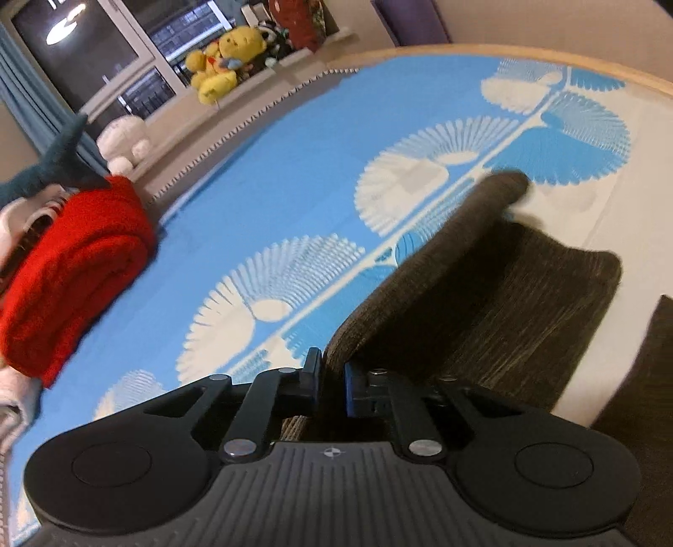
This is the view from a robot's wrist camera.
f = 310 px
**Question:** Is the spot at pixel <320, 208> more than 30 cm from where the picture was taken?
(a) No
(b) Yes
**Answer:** b

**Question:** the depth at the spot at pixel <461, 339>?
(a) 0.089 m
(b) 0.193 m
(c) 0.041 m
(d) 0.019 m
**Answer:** b

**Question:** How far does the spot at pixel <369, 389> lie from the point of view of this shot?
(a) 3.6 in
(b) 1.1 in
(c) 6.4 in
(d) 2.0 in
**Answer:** a

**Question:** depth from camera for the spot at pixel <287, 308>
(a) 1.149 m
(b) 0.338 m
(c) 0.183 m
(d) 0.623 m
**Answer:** b

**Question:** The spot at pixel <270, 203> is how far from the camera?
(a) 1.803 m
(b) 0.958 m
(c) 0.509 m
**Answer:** c

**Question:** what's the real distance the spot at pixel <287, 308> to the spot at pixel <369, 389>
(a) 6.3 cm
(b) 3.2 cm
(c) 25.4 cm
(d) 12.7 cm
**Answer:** c

